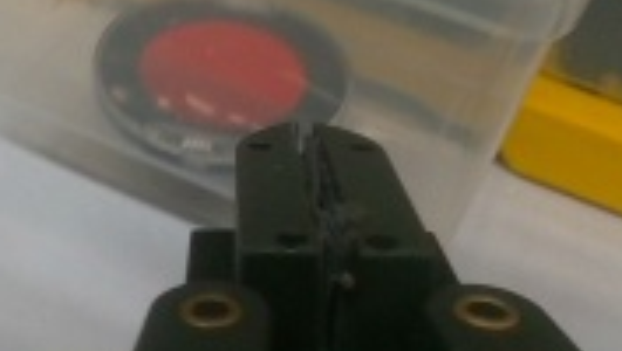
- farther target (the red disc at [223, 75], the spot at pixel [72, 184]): The spot at pixel [72, 184]
